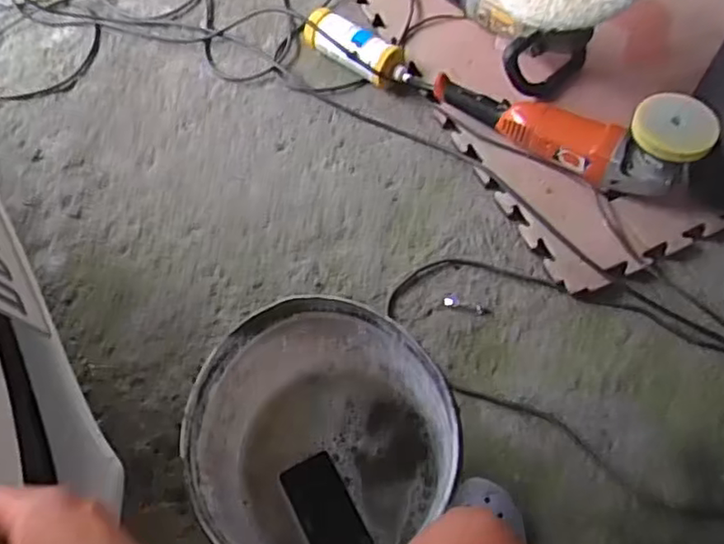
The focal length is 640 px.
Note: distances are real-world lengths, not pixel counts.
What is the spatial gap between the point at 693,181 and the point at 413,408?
1.951 feet

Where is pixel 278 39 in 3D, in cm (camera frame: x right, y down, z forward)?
(-17.7, -49.4, 136.8)

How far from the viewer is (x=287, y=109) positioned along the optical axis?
1.30m

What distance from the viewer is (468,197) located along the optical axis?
3.823 ft

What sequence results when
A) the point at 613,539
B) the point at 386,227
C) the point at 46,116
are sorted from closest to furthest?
1. the point at 613,539
2. the point at 386,227
3. the point at 46,116

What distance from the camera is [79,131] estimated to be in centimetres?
129.8

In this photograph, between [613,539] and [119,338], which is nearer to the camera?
[613,539]

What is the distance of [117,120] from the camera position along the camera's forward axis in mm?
1301

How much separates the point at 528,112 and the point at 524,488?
635 mm

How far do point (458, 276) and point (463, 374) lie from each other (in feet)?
0.56

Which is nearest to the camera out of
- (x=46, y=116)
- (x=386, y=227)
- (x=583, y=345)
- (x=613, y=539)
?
(x=613, y=539)

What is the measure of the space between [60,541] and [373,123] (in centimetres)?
105.2

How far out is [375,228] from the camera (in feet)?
3.79

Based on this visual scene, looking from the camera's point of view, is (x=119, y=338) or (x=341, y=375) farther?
(x=119, y=338)

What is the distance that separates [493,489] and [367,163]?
25.21 inches

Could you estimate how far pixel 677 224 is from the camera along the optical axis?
1051 mm

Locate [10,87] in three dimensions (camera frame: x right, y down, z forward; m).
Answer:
(-0.736, -0.385, 1.363)

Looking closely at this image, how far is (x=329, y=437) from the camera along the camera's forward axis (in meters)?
0.86

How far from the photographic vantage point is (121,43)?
1.41 meters

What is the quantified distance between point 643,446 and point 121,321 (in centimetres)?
87.2

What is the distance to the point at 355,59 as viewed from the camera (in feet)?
4.16

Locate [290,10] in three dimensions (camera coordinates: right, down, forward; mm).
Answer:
(-156, -574, 1413)

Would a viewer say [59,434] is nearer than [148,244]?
Yes
